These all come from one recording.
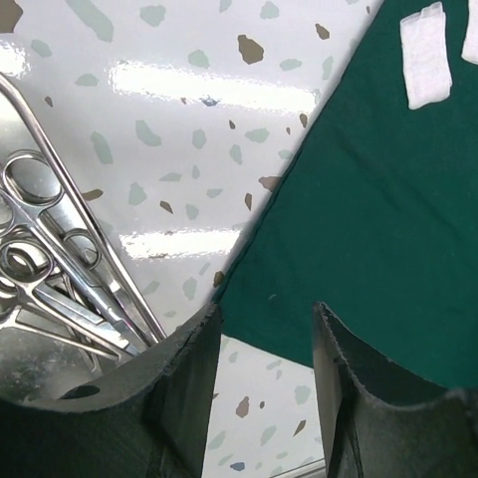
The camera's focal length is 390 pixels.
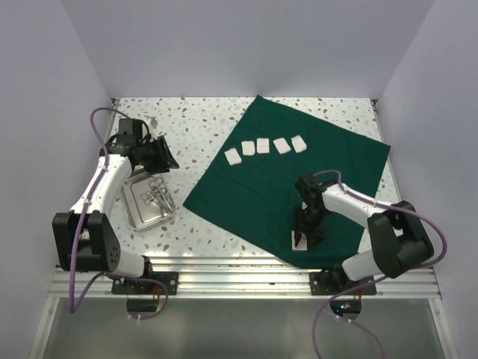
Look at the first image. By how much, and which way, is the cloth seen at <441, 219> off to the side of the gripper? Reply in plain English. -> 6.1 inches to the right or so.
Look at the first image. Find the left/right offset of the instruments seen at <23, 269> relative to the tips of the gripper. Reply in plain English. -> Estimate: 5.7 inches to the left.
